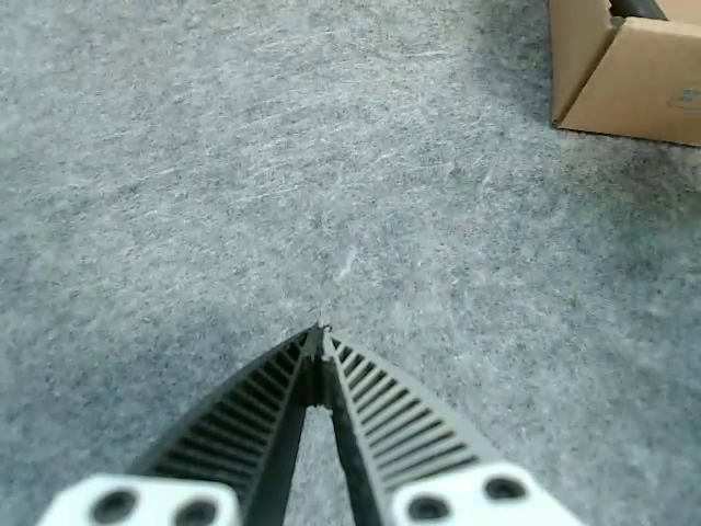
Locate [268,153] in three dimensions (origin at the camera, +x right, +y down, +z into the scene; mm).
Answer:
(-33, -45, 202)

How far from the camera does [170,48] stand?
0.740 ft

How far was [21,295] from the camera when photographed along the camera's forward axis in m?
0.176

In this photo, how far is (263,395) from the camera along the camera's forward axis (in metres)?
0.103

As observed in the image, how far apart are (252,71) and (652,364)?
0.195 meters

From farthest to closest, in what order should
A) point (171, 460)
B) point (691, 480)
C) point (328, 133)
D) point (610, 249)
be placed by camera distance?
point (328, 133) → point (610, 249) → point (691, 480) → point (171, 460)

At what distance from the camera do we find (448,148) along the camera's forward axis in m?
0.204

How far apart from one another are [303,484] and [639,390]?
11.4 cm

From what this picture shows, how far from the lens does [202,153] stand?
20.2cm

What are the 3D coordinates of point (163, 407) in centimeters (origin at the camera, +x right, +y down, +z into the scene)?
(-6.0, 4.7, 16.1)

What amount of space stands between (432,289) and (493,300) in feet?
0.072

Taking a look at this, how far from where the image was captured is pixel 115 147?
203 millimetres

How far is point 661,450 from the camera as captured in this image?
15.7 centimetres

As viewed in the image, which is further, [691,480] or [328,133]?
[328,133]

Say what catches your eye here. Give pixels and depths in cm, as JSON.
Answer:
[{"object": "grey carpet", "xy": [220, 164], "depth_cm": 19.9}]

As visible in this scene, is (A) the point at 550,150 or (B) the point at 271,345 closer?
(B) the point at 271,345

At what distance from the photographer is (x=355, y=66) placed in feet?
0.729

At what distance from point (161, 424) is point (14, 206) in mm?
106
